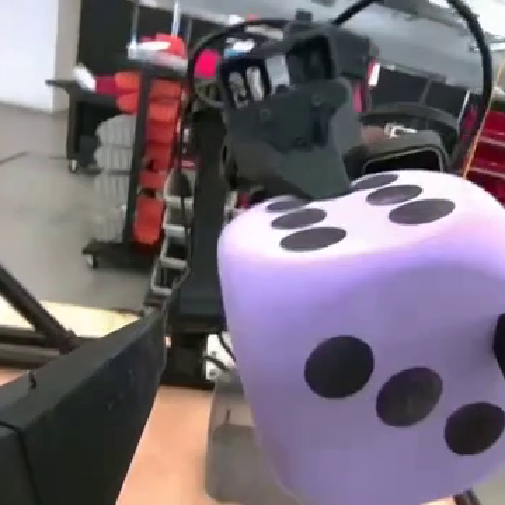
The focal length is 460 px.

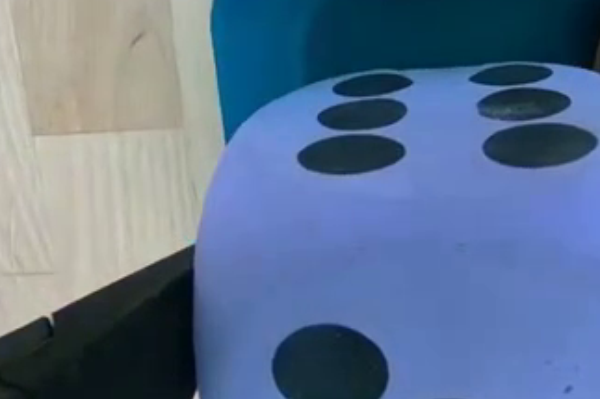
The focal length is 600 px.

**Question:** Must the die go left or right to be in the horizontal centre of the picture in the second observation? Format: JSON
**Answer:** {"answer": "left"}

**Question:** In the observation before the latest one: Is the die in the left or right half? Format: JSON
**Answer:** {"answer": "right"}

